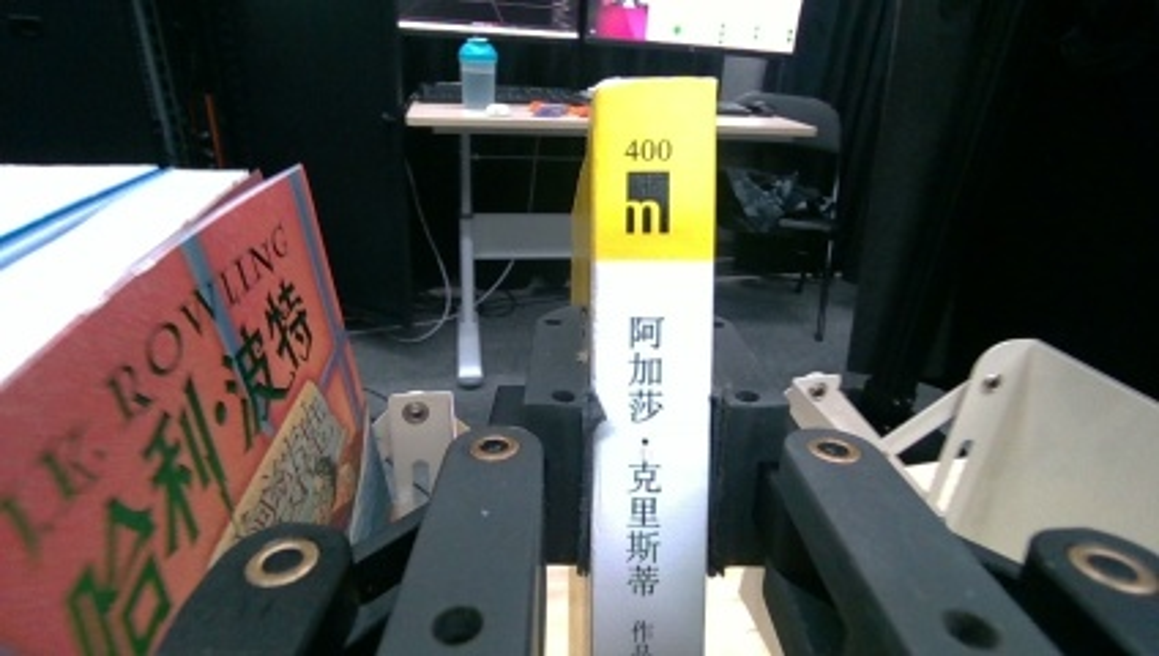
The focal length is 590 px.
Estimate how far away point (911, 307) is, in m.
1.369
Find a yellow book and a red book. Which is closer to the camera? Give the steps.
Yellow book: pixel (646, 198), depth ≈ 7.5 cm
Red book: pixel (181, 411), depth ≈ 10.3 cm
Depths: 7.5 < 10.3
Answer: yellow book
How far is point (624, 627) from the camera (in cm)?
8.2
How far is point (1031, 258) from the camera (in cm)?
117.8
